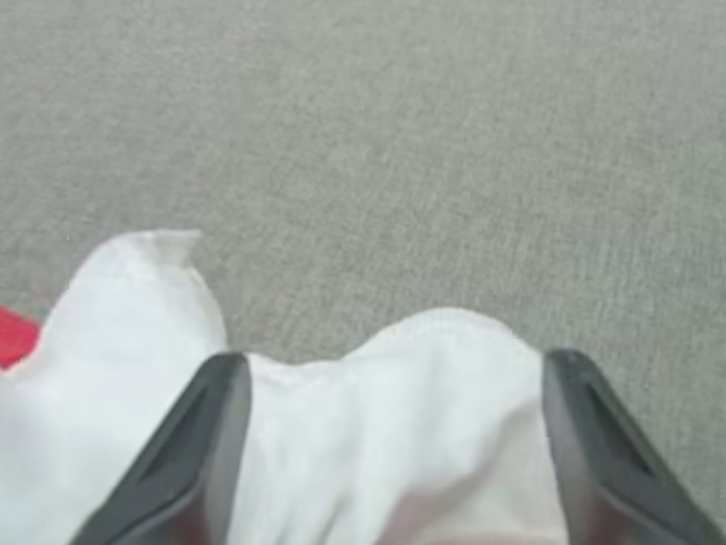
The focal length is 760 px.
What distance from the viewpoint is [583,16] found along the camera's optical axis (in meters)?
0.295

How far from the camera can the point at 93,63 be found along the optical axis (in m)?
0.288

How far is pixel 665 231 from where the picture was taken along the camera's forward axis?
0.218 m

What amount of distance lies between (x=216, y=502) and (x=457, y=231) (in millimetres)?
143

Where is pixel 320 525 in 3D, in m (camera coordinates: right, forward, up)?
(-0.007, 0.117, -0.040)

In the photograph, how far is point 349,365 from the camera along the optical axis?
14.7 cm

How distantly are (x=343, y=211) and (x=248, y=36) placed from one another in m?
0.110

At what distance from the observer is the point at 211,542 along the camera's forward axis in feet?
0.271

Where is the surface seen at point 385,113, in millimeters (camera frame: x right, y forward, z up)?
(7, 256, 53)

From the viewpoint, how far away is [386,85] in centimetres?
26.6

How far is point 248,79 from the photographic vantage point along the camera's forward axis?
0.273m

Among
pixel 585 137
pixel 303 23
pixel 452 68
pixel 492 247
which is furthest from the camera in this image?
pixel 303 23

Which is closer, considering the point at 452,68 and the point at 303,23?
the point at 452,68

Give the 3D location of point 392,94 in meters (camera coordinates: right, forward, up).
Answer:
(0.010, 0.262, 0.061)

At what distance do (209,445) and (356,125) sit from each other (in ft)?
0.590

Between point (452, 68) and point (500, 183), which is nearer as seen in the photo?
point (500, 183)

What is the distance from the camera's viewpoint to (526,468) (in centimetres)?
14.3

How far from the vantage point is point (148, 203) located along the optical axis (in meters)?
0.227

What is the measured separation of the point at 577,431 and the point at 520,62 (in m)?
0.212

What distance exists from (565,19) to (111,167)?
0.177 metres

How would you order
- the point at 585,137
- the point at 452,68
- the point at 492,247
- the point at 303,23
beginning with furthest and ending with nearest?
the point at 303,23 → the point at 452,68 → the point at 585,137 → the point at 492,247

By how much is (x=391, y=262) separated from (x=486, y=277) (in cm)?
2.6

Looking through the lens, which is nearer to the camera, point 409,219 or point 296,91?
point 409,219
